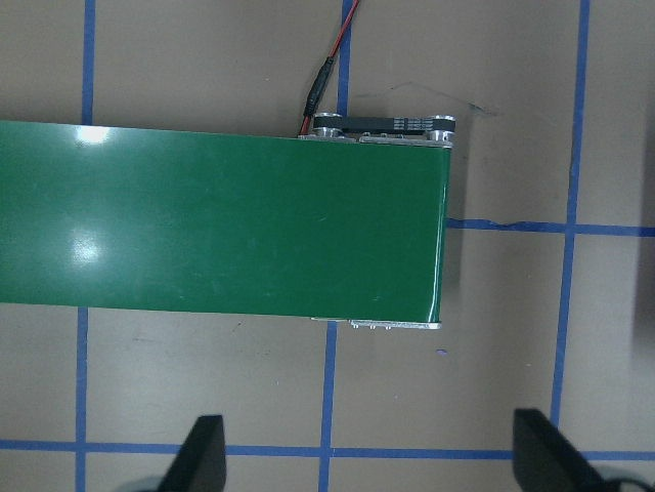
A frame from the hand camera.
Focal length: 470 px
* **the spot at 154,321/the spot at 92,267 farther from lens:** spot at 154,321
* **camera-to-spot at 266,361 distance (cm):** 47
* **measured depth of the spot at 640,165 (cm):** 48
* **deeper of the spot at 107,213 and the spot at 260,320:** spot at 260,320
